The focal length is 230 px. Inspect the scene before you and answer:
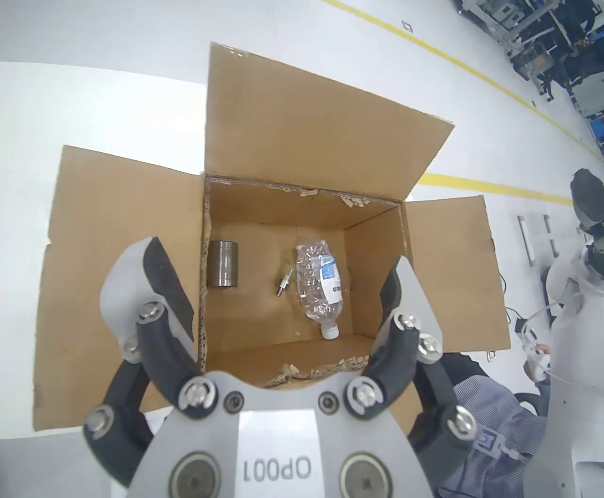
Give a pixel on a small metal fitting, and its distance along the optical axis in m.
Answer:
(283, 283), 0.409 m

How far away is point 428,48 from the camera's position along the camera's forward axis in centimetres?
213.4

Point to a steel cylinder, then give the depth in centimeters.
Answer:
[222, 263], 35.3 centimeters

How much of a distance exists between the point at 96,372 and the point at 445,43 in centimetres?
373.4

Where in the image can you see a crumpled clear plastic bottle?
(318,288)

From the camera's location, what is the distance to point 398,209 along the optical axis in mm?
362

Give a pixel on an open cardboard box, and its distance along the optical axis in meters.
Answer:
(306, 127), 0.239 meters

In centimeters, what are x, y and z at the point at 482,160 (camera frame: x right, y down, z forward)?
(189.9, -83.1, 209.1)

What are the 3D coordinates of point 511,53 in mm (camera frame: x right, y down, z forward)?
(3668, -3137, 3200)

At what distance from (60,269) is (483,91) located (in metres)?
3.85

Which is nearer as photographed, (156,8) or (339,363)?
(339,363)

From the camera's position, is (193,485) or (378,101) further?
(378,101)

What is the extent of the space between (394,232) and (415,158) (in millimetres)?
118

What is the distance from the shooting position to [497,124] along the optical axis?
7.924ft

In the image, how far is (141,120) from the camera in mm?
393

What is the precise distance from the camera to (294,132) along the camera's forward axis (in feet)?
0.79

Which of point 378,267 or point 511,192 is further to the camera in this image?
point 511,192

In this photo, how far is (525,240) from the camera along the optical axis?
2.13 meters

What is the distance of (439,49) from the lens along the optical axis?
2.22 meters

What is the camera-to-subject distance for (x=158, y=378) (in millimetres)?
62

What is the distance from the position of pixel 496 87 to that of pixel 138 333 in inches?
170.47
